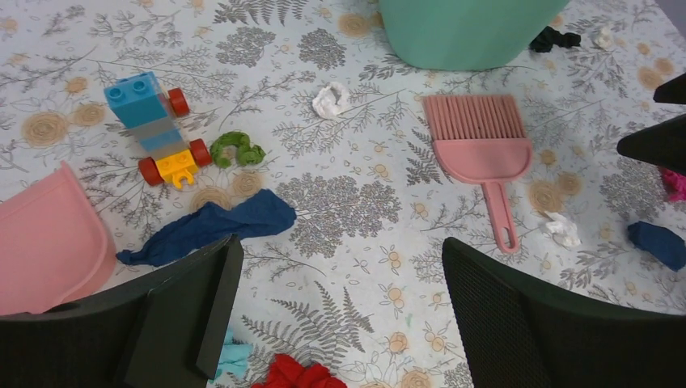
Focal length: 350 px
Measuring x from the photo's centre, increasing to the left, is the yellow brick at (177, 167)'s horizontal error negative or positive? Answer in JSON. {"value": "positive"}
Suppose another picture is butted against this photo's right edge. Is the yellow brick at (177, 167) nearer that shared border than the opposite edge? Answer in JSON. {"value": "no"}
